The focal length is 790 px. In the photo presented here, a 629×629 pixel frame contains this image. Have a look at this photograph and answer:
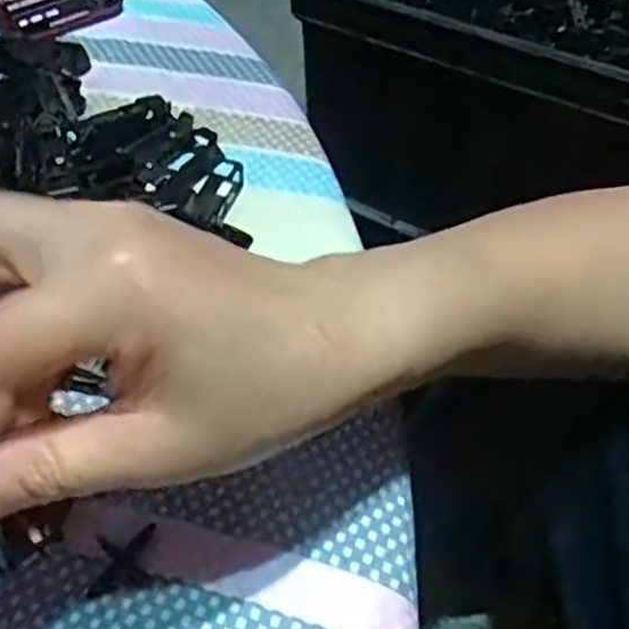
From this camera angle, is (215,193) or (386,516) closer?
(386,516)

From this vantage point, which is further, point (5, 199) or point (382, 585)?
point (382, 585)

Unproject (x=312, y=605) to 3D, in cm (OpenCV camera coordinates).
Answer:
(-0.1, 9.0, 25.7)

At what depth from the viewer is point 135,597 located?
0.26 meters

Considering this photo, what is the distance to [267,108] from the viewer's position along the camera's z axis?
414 millimetres

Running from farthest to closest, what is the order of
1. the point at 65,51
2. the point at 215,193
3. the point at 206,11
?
the point at 206,11 → the point at 65,51 → the point at 215,193

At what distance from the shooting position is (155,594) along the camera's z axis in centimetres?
25.9

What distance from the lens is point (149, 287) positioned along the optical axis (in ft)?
0.59

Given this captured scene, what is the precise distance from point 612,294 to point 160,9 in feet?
1.10

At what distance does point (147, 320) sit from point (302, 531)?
0.395ft

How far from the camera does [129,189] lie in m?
0.36

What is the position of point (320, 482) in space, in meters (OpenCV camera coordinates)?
(0.002, 0.058, 0.282)

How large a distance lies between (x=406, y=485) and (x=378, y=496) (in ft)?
0.04

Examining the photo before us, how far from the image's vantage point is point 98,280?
6.93 inches

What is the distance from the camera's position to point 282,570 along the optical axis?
0.26m

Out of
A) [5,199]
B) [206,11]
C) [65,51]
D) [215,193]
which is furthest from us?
[206,11]

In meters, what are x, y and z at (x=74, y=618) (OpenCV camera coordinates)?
(-0.075, 0.094, 0.255)

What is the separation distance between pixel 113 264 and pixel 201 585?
0.420 ft

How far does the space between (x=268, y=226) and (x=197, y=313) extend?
206mm

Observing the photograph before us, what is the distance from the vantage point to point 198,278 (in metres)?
0.19

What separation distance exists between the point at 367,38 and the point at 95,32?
0.46 meters

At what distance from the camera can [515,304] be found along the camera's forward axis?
0.829ft
